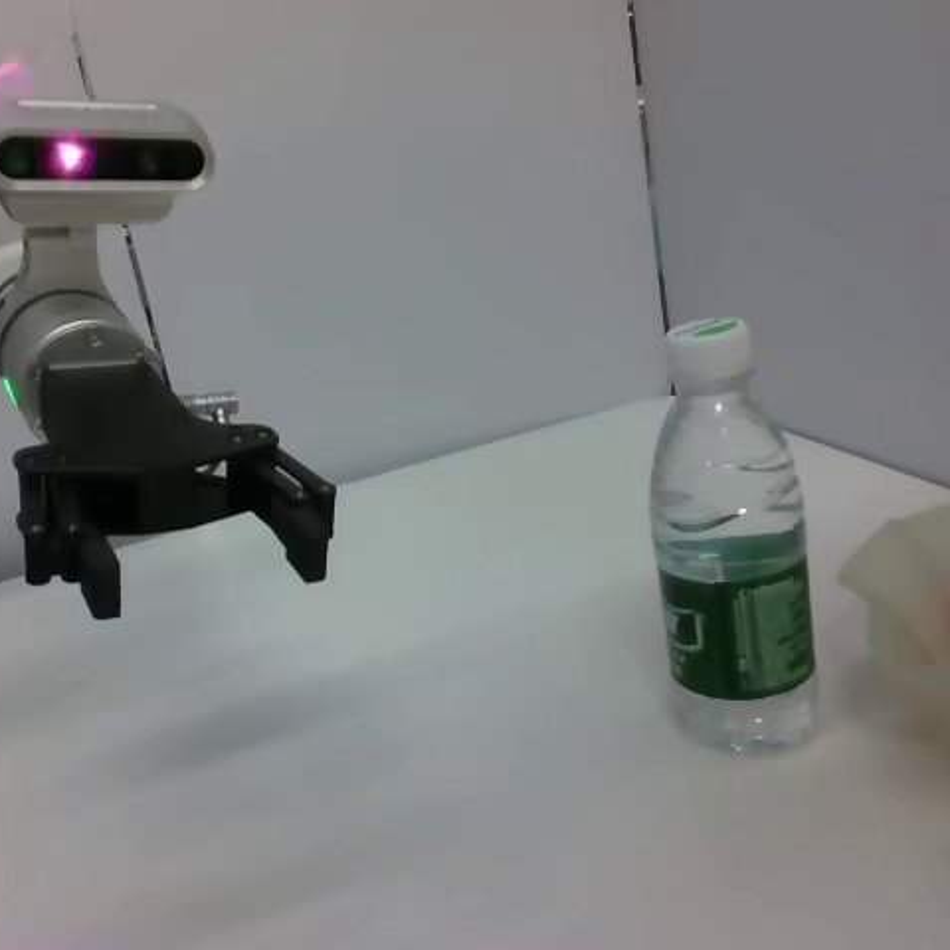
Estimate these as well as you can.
**Question:** What would you say the width of the bottle at x=727, y=499 is? (Unit: cm) A rough figure will do.
**Answer:** Roughly 6 centimetres

**Question:** What is the length of the bottle at x=727, y=499 at its widest or tallest, whichever is longer? (Unit: cm) A rough figure will do.
**Answer:** Roughly 18 centimetres

**Question:** Checking: how far is the bottle at x=727, y=499 from my camera right now? (Unit: cm) A rough figure will do.
**Answer:** Roughly 46 centimetres

